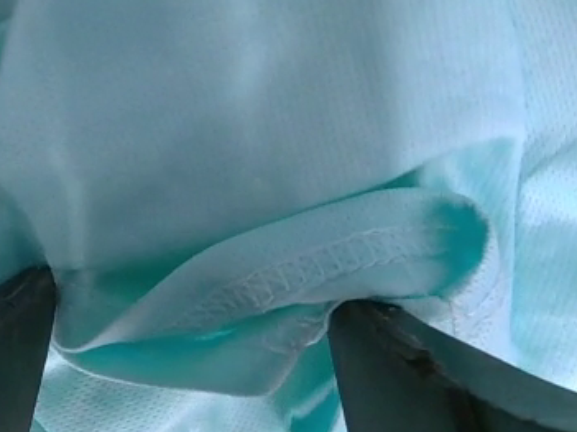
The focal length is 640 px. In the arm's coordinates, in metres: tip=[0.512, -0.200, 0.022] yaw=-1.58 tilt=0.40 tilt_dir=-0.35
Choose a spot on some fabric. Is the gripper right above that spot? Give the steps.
Fabric: pixel (255, 63)
Spot straight below the gripper: (186, 279)
Offset right in the picture ≈ 0.012 m
Offset up in the picture ≈ 0.054 m
Picture right, in the arm's axes = (cos(yaw), sin(yaw)) = (cos(-1.58), sin(-1.58)) = (-0.009, -1.000)
Picture up, in the arm's axes = (-sin(yaw), cos(yaw)) = (1.000, -0.009)
Move = offset right · picture right + offset up · picture up = 0.012 · (-0.009, -1.000) + 0.054 · (1.000, -0.009) = (0.054, -0.012) m
New position = tip + move = (0.512, -0.200) + (0.054, -0.012) = (0.566, -0.212) m
Distance to move = √(0.054² + (-0.012)²) = 0.055 m
Lined up (within 0.02 m)? 0.055 ≥ 0.02, so no
